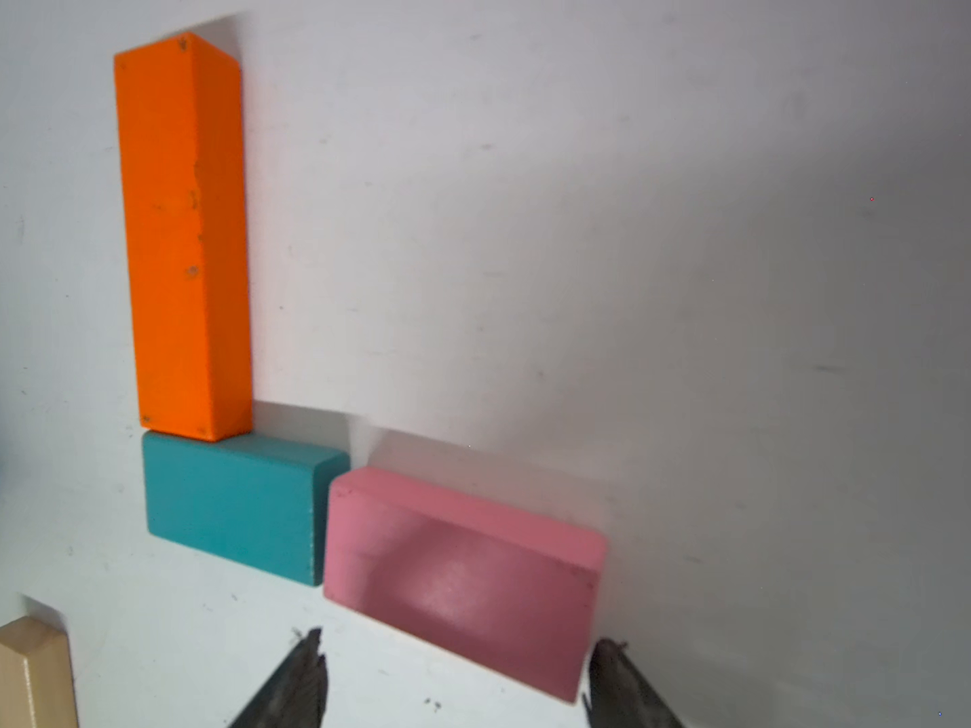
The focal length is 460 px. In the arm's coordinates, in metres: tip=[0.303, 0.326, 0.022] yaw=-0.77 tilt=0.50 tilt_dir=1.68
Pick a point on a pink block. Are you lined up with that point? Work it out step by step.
Pink block: at (462, 585)
Spot straight below the gripper: (489, 627)
Offset right in the image ≈ 0.000 m
Offset up in the image ≈ 0.020 m
Image right, in the arm's axes = (cos(yaw), sin(yaw)) = (cos(-0.77), sin(-0.77)) = (0.718, -0.696)
Image up, in the arm's axes = (-sin(yaw), cos(yaw)) = (0.696, 0.718)
Move = offset right · image right + offset up · image up = 0.000 · (0.718, -0.696) + 0.020 · (0.696, 0.718) = (0.014, 0.014) m
Goal = tip + move = (0.303, 0.326) + (0.014, 0.014) = (0.317, 0.340) m
Length of the move = √(0.014² + 0.014²) = 0.01980 m
Lined up (within 0.02 m)? 0.01980 < 0.02, so yes
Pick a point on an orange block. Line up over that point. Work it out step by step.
Orange block: at (182, 239)
Spot straight below the gripper: (489, 627)
Offset right in the image ≈ -0.073 m
Offset up in the image ≈ 0.084 m
Image right, in the arm's axes = (cos(yaw), sin(yaw)) = (cos(-0.77), sin(-0.77)) = (0.718, -0.696)
Image up, in the arm's axes = (-sin(yaw), cos(yaw)) = (0.696, 0.718)
Move = offset right · image right + offset up · image up = -0.073 · (0.718, -0.696) + 0.084 · (0.696, 0.718) = (0.006, 0.111) m
Goal = tip + move = (0.303, 0.326) + (0.006, 0.111) = (0.309, 0.437) m
Length of the move = √(0.006² + 0.111²) = 0.111 m
Lined up before moving (within 0.02 m)? 0.111 ≥ 0.02, so no
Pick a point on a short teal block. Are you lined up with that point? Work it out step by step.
Short teal block: at (231, 507)
Spot straight below the gripper: (489, 627)
Offset right in the image ≈ -0.062 m
Offset up in the image ≈ 0.024 m
Image right, in the arm's axes = (cos(yaw), sin(yaw)) = (cos(-0.77), sin(-0.77)) = (0.718, -0.696)
Image up, in the arm's axes = (-sin(yaw), cos(yaw)) = (0.696, 0.718)
Move = offset right · image right + offset up · image up = -0.062 · (0.718, -0.696) + 0.024 · (0.696, 0.718) = (-0.028, 0.060) m
Goal = tip + move = (0.303, 0.326) + (-0.028, 0.060) = (0.275, 0.386) m
Length of the move = √((-0.028)² + 0.060²) = 0.066 m
Lined up (within 0.02 m)? 0.066 ≥ 0.02, so no
